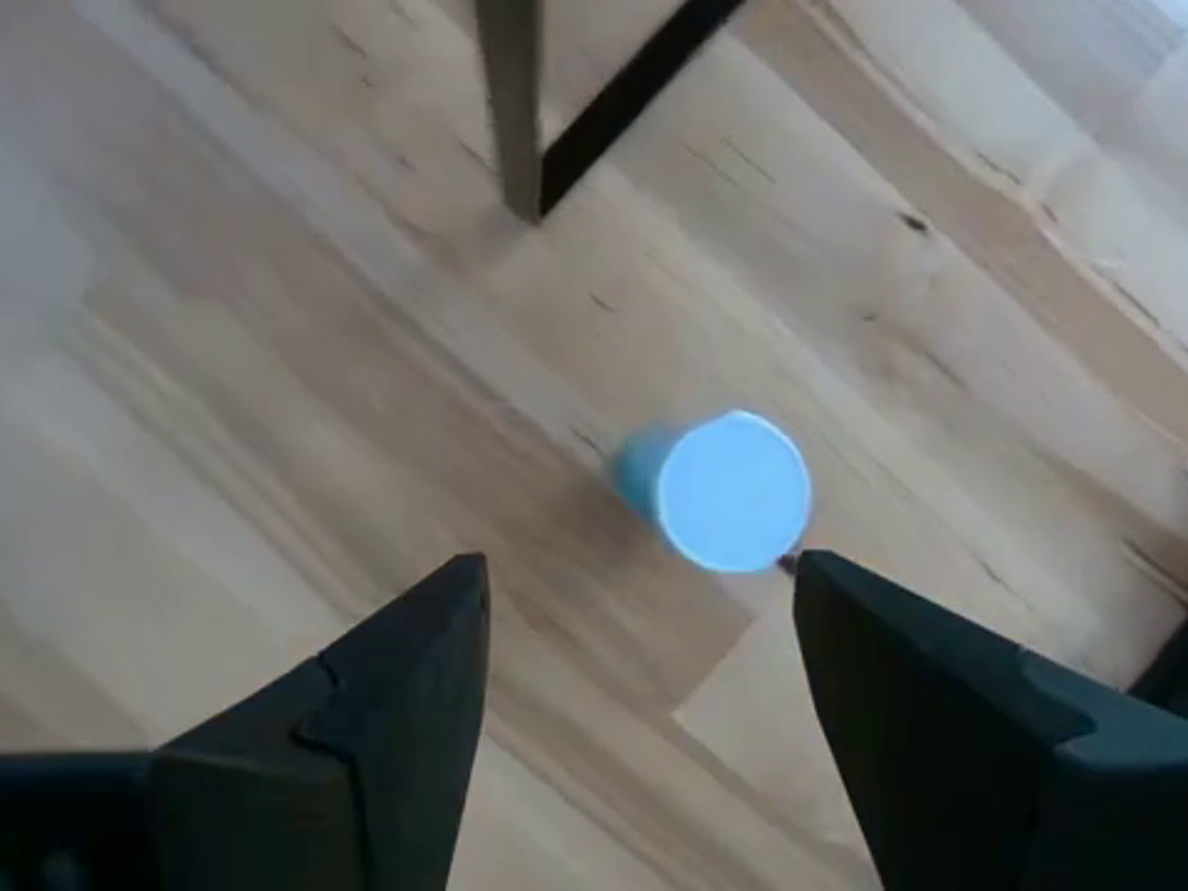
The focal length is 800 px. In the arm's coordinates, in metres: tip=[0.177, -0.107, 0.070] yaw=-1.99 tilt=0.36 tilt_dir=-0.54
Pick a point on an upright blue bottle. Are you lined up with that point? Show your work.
Upright blue bottle: pixel (716, 488)
Where the gripper would land: (609, 524)
Offset right in the image ≈ 0.012 m
Offset up in the image ≈ 0.012 m
Image right, in the arm's axes = (cos(yaw), sin(yaw)) = (cos(-1.99), sin(-1.99)) = (-0.407, -0.913)
Image up, in the arm's axes = (-sin(yaw), cos(yaw)) = (0.913, -0.407)
Move = offset right × image right + offset up × image up = 0.012 × (-0.407, -0.913) + 0.012 × (0.913, -0.407) = (0.006, -0.016) m
New position = tip + move = (0.177, -0.107) + (0.006, -0.016) = (0.183, -0.123) m
Length of the move = √(0.006² + (-0.016)²) = 0.017 m
Lined up (within 0.02 m)? 0.017 < 0.02, so yes
